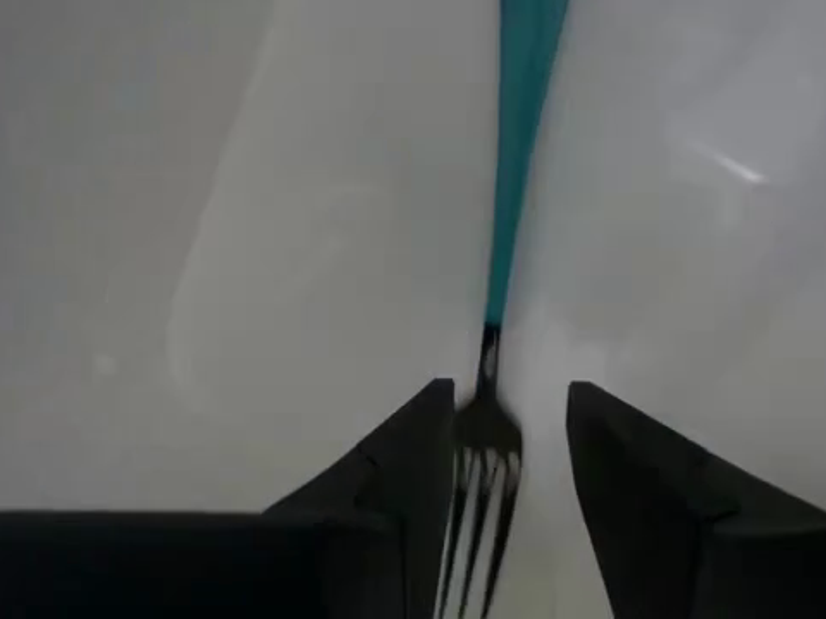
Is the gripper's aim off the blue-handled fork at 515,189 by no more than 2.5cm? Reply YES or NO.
NO.
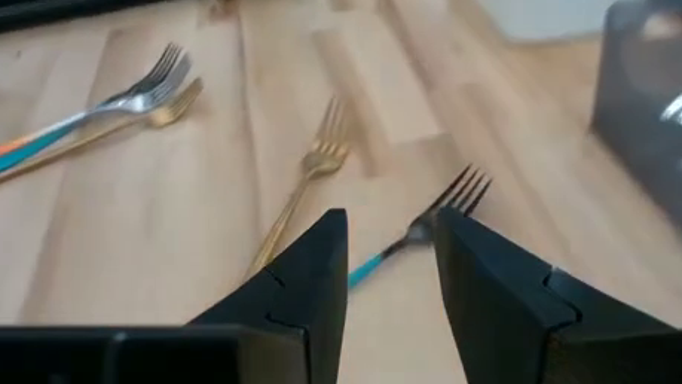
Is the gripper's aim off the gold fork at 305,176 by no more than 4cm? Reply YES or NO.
NO.
